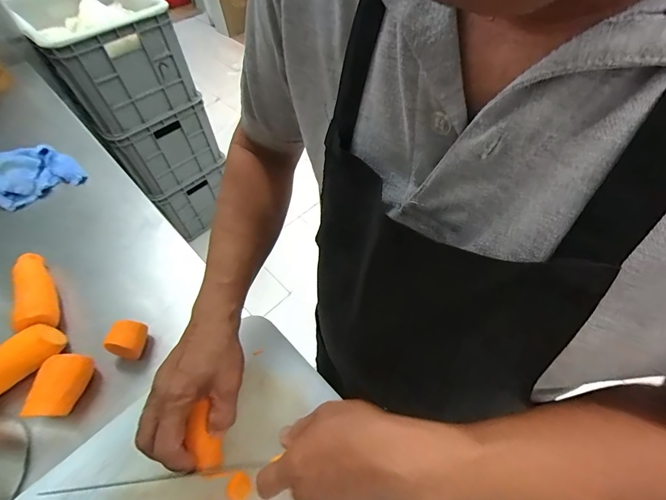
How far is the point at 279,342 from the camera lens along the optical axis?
1.409 feet

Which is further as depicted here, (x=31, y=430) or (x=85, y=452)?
(x=31, y=430)

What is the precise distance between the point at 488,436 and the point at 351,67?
253mm

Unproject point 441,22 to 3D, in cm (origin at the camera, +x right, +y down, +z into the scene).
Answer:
(4.8, -10.0, 14.2)

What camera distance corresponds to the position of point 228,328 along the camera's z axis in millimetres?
347

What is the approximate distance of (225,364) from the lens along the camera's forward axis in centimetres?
33.5

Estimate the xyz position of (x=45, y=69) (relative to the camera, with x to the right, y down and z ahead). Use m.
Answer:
(-0.771, -0.487, 0.922)

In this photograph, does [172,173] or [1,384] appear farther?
[172,173]

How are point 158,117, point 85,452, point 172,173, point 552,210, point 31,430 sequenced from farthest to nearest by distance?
point 172,173 → point 158,117 → point 31,430 → point 85,452 → point 552,210

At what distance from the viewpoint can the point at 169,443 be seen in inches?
12.02

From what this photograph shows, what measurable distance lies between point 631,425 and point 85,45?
4.092 feet

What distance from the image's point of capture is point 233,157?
1.271 feet

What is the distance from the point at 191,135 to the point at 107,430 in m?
1.093

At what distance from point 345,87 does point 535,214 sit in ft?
0.448

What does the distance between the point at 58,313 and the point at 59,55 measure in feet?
2.681

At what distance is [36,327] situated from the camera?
43.9 cm

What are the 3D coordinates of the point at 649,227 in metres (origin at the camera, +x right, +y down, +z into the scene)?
(0.127, -0.009, 0.131)

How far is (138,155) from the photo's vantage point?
3.860ft

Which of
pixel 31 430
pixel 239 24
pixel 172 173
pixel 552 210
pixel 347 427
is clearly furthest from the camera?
pixel 239 24

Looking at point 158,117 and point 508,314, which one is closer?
point 508,314

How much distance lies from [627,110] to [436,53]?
3.01 inches

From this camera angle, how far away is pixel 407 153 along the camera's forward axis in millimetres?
195

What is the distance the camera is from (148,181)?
1249mm
